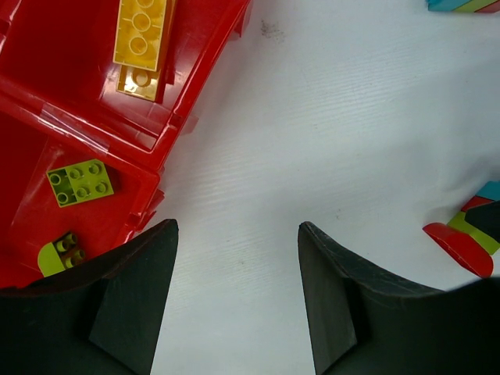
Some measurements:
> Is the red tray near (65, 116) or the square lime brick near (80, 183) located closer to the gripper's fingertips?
the red tray
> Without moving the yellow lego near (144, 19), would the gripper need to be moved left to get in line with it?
yes
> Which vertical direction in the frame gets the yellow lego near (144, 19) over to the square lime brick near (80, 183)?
down
